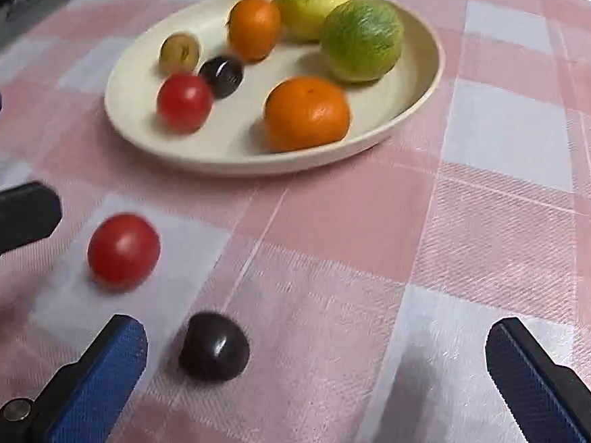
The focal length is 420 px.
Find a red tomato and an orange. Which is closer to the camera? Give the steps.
Red tomato: at (122, 252), depth ≈ 14.5 cm
Orange: at (306, 111), depth ≈ 17.6 cm
Compare the depths: 14.5 < 17.6
Closer to the camera: red tomato
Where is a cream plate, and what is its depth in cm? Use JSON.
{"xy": [231, 142], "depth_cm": 20.8}
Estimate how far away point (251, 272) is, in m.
0.16
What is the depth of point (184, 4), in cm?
34.7
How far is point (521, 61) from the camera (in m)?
0.26
